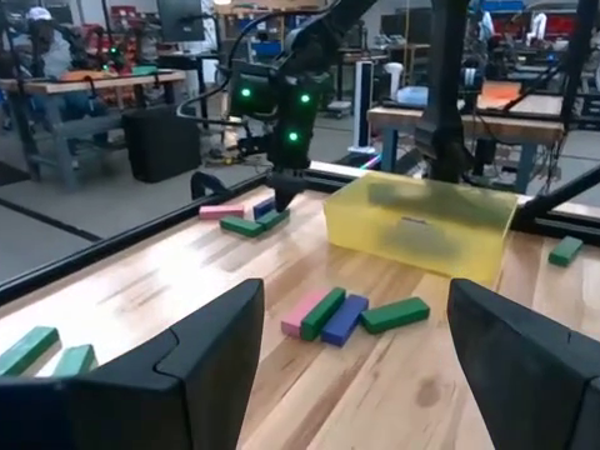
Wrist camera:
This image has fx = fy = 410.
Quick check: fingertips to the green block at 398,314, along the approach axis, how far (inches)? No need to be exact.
11
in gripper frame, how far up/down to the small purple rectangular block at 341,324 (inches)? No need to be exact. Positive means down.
7
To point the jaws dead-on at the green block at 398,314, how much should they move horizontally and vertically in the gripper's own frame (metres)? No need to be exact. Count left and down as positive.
(-0.07, 0.18)
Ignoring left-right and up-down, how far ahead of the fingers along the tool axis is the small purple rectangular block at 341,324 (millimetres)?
268
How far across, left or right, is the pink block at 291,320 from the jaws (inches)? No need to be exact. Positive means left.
2
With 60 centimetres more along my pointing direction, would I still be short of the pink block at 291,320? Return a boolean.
False
